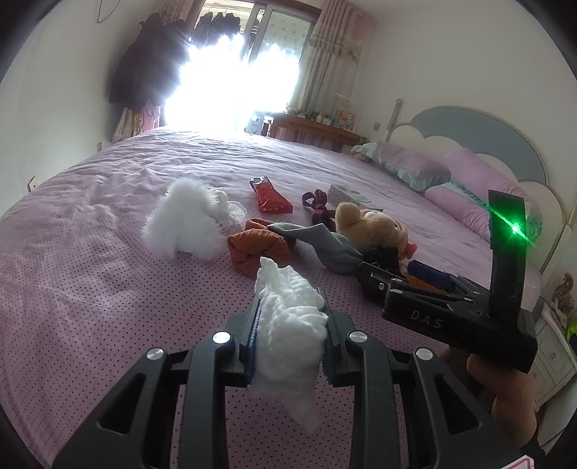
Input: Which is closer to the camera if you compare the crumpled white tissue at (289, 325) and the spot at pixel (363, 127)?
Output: The crumpled white tissue at (289, 325).
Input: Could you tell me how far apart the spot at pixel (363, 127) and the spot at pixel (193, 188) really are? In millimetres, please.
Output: 2548 mm.
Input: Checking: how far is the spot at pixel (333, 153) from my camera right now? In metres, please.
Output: 1.57 m.
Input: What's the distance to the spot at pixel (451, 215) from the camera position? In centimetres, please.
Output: 90 cm.
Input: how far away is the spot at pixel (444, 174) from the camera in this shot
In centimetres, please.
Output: 107 cm.
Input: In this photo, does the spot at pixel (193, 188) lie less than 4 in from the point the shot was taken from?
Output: No.
